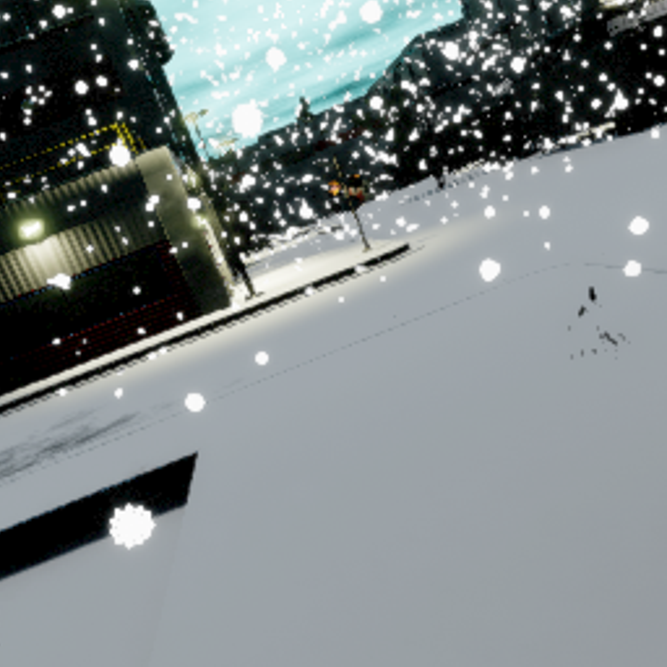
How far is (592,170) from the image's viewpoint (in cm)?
2668

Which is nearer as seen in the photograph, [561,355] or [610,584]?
[610,584]

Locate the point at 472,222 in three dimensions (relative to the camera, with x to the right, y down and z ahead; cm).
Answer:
(415, -310, 2486)

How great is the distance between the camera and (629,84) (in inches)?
1405

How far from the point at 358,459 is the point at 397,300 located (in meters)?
9.38

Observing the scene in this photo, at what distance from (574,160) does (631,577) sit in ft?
111

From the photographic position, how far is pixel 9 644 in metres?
6.56

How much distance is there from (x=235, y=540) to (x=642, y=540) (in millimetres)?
2858

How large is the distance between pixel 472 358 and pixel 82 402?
12653 mm

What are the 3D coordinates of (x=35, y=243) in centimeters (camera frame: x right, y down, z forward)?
(-858, -242, 2514)

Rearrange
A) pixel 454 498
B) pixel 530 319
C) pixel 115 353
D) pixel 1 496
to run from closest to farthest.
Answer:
pixel 454 498 < pixel 530 319 < pixel 1 496 < pixel 115 353

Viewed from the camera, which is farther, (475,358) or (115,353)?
(115,353)

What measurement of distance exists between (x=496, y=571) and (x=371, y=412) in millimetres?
3662

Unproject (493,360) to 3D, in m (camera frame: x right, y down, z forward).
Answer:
(1.46, 0.28, 7.49)

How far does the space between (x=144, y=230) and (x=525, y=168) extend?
24.6m

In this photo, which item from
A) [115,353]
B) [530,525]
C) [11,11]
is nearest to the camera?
[530,525]

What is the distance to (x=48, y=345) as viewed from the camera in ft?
83.6

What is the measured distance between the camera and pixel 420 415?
6.65 meters

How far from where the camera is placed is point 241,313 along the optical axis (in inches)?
887

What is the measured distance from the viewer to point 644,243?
460 inches

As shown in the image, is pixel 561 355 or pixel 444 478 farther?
pixel 561 355

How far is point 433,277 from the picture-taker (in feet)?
54.3

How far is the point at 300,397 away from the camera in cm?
913
